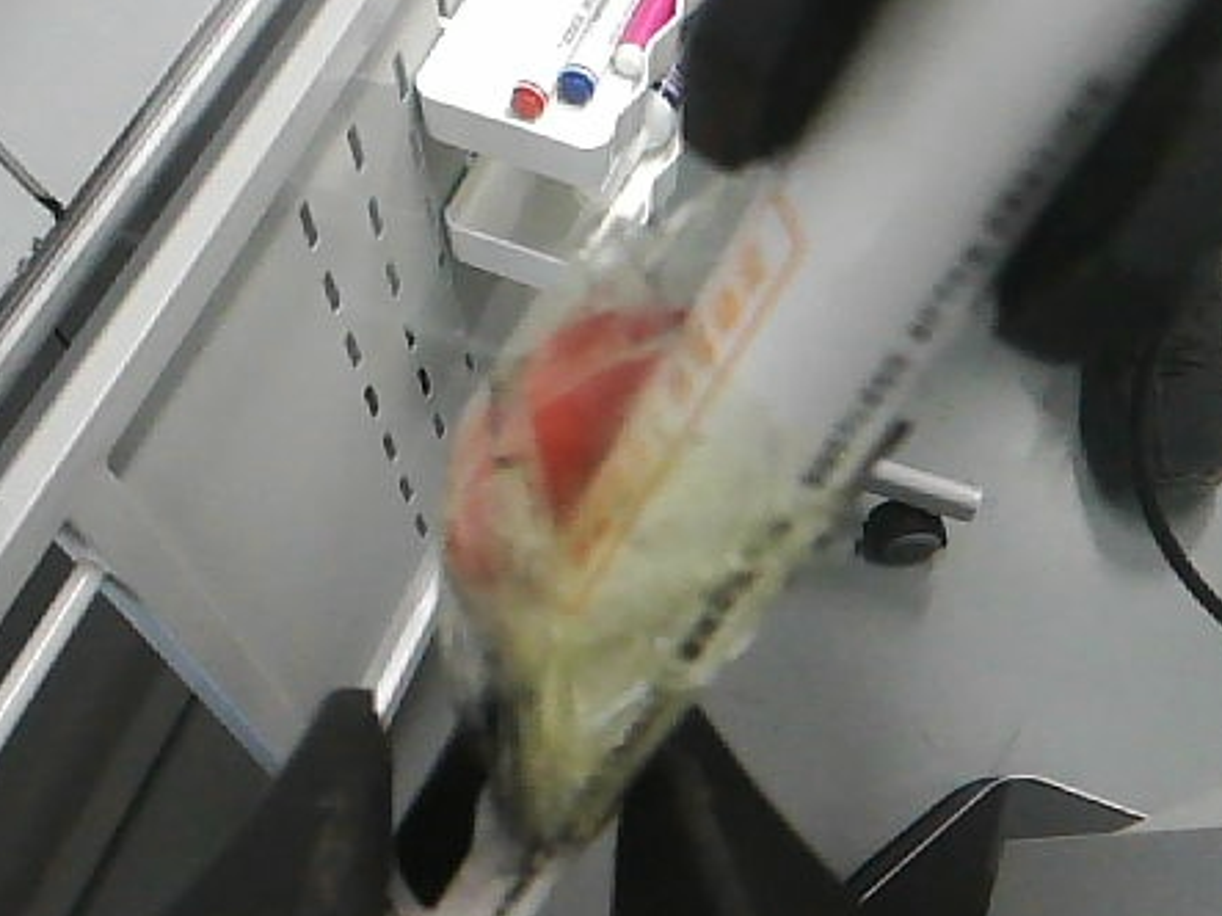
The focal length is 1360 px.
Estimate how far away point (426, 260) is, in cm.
62.9
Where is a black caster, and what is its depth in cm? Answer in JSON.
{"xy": [903, 536], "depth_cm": 123.0}
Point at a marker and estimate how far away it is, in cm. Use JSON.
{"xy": [588, 59], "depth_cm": 57.5}
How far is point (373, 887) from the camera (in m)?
0.107
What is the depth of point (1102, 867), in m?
0.785
